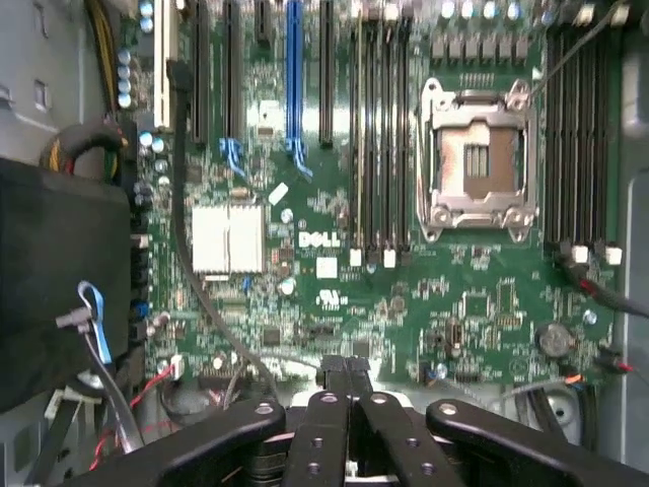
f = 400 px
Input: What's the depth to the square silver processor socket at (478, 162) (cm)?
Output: 25.4 centimeters
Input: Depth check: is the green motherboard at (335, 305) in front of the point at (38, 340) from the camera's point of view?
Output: No
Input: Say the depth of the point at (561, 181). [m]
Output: 0.253 meters
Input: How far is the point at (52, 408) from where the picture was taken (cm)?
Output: 20.5 centimeters
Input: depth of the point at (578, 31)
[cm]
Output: 24.5 centimeters
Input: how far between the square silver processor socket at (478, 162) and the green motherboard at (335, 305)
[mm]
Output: 130 millimeters
